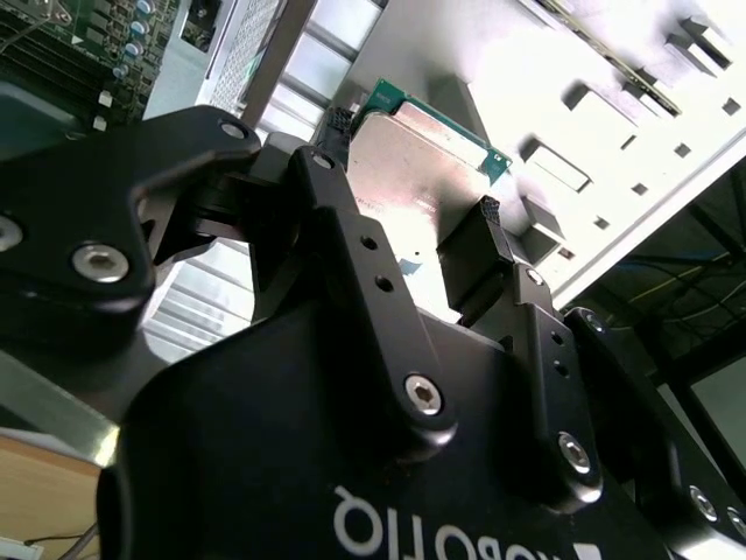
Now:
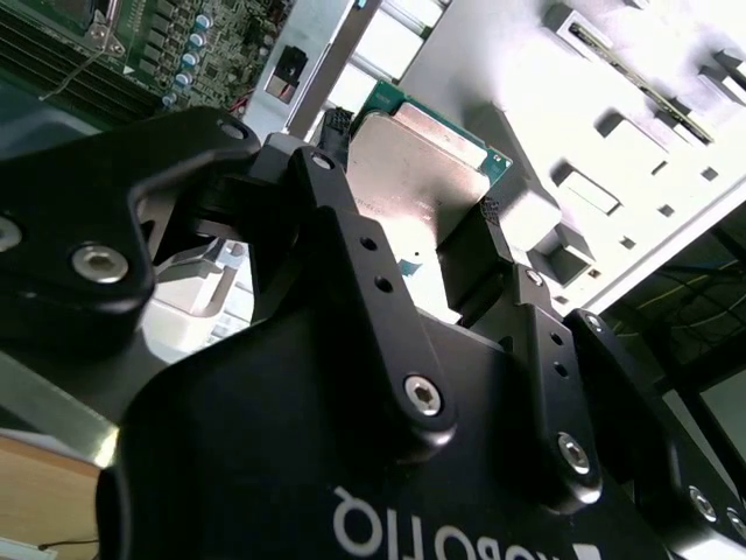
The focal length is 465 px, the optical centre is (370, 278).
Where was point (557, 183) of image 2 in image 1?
[525, 159]
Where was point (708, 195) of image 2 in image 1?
[681, 172]
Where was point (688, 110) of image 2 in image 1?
[654, 80]
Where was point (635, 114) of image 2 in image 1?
[603, 87]
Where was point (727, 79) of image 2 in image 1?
[693, 47]
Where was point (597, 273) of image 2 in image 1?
[571, 255]
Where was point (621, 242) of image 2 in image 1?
[595, 222]
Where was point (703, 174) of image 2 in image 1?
[676, 150]
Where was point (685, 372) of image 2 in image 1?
[677, 365]
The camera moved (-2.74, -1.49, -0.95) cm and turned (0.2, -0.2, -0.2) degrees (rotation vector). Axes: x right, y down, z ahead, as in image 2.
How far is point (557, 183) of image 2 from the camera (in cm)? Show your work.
Match in image 1: (525, 159)
Lens distortion: small
Without the rotation = (525, 159) rotated by (-0.2, 0.2, 0.2) degrees = (527, 161)
Disparity in x = 527 - 557 = -30 px
Pixels from centre = 527 - 370 = 157 px
Depth = (focal length * move right - pixels from centre * move ahead) / disparity = (465 * (-2.74) - 157 * (-0.95)) / (-30) = (-1274.1 - (-149.15)) / (-30) = -1124.95 / (-30) = 37.5 cm
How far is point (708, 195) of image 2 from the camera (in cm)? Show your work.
Match in image 1: (681, 172)
Lens distortion: small
Without the rotation = (681, 172) rotated by (-0.2, 0.2, 0.2) degrees = (683, 175)
Disparity in x = 683 - 708 = -25 px
Pixels from centre = 683 - 370 = 313 px
Depth = (focal length * move right - pixels from centre * move ahead) / disparity = (465 * (-2.74) - 313 * (-0.95)) / (-25) = (-1274.1 - (-297.35)) / (-25) = -976.75 / (-25) = 39.1 cm
